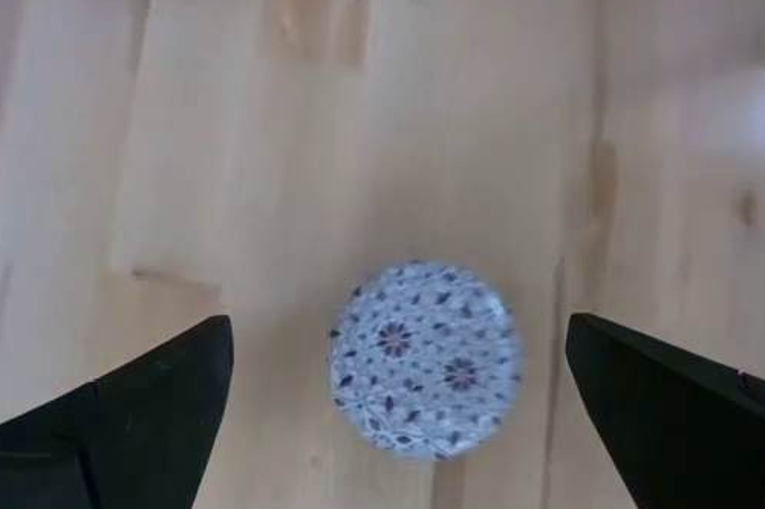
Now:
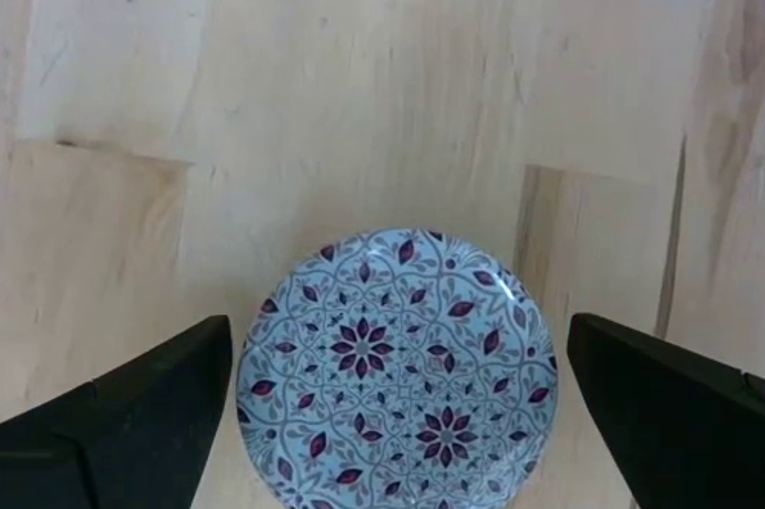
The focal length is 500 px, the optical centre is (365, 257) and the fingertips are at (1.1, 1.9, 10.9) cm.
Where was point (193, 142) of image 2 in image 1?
[223, 270]
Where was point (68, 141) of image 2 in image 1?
[140, 272]
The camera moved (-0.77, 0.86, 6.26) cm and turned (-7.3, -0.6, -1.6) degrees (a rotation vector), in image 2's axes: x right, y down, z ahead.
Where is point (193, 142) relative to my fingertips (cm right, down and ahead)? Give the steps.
Match in image 1: (223, 270)
Lens distortion: small
Corrected for the turn = (223, 270) rotated by (7.3, 0.6, 1.6) degrees = (228, 202)
Shift in y = 202 − 142 = 60 px
Pixels from centre = 202 − 257 = -55 px
Depth = (focal length × move down − pixels from centre × move ahead) ÷ shift = (500 × 0.86 − (-55) × 6.26) ÷ 60 = (430 − (-344.3)) ÷ 60 = 774.3 ÷ 60 = 12.9 cm
Right of the camera = (x − centre x) × depth ÷ focal length = (193 − 365) × 12.9 ÷ 500 = -4.4 cm
Down from the camera = (y − centre y) × depth ÷ focal length = (142 − 257) × 12.9 ÷ 500 = -3.0 cm
From the fingertips = (right, down, depth) − fingertips = (-4.4, -3.0, 12.9) − (1.1, 1.9, 10.9) = (-5.5, -4.9, 2.0) cm
Between the fingers? no
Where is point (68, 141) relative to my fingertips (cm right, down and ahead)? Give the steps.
Match in image 1: (140, 272)
Lens distortion: small
Corrected for the turn = (140, 272) rotated by (7.3, 0.6, 1.6) degrees = (146, 202)
Shift in x = 146 − 68 = 78 px
Pixels from centre = 146 − 365 = -219 px
Depth = (focal length × move right − pixels from centre × move ahead) ÷ shift = (500 × (-0.77) − (-219) × 6.26) ÷ 78 = (-385 − (-1370.94)) ÷ 78 = 985.94 ÷ 78 = 12.6 cm
Right of the camera = (x − centre x) × depth ÷ focal length = (68 − 365) × 12.6 ÷ 500 = -7.5 cm
Down from the camera = (y − centre y) × depth ÷ focal length = (141 − 257) × 12.6 ÷ 500 = -2.9 cm
From the fingertips = (right, down, depth) − fingertips = (-7.5, -2.9, 12.6) − (1.1, 1.9, 10.9) = (-8.6, -4.8, 1.7) cm
Between the fingers? no
